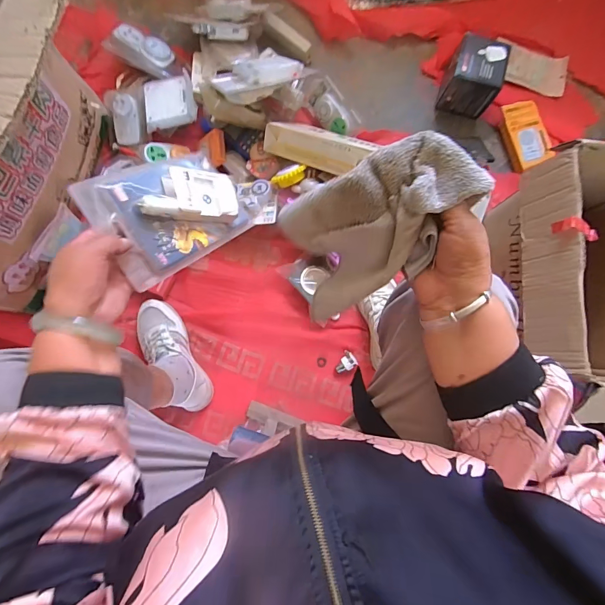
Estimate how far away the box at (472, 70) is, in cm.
85.7
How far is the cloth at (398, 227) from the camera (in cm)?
34.6
